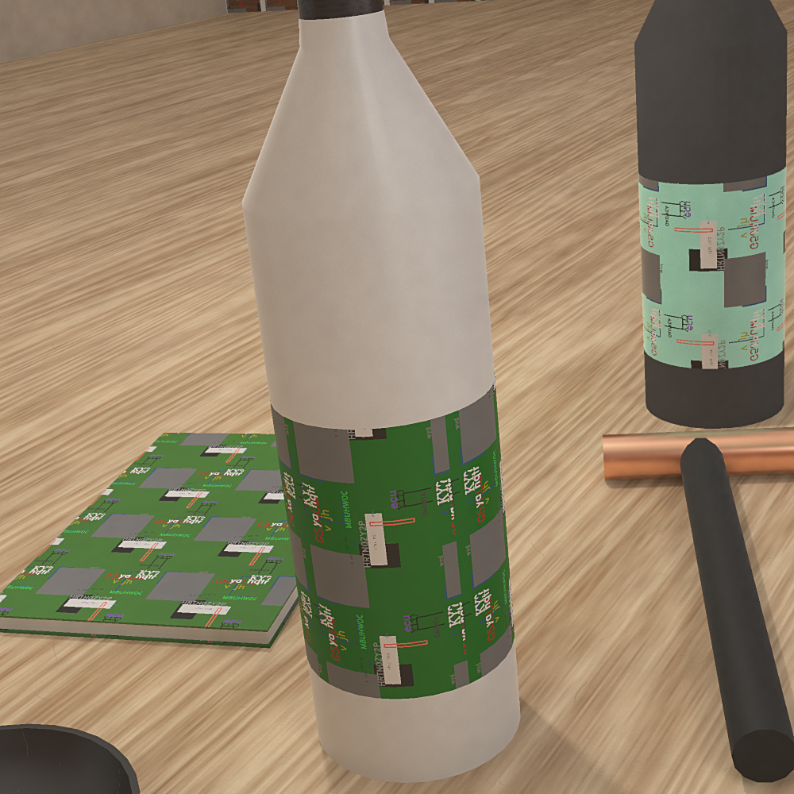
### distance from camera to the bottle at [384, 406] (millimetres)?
470

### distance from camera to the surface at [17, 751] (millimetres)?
542

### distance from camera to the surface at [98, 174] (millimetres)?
1823

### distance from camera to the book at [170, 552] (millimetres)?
716

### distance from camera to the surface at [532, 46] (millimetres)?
2648

